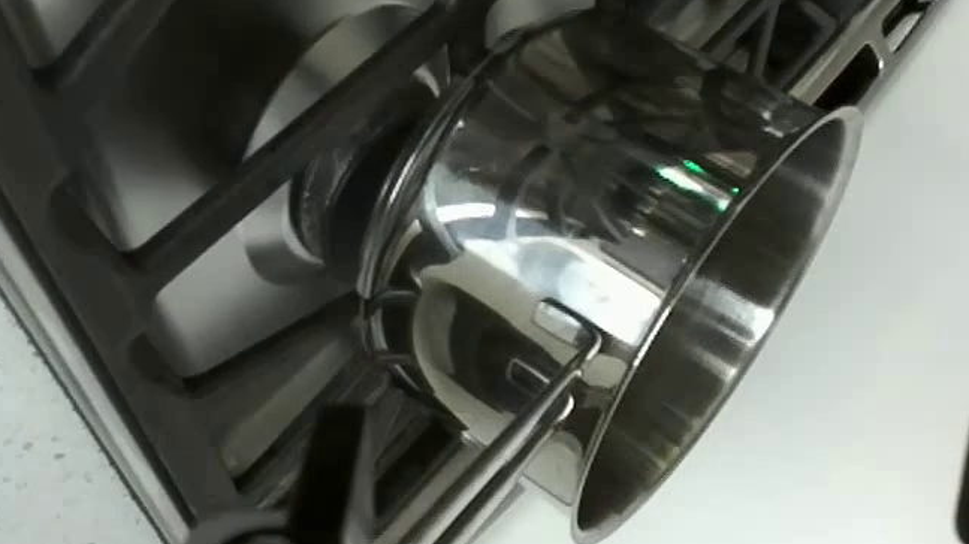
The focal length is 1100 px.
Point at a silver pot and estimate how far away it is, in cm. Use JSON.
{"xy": [601, 215], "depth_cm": 33.1}
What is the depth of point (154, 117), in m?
0.35
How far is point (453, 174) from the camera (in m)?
0.35
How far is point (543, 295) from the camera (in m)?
0.34
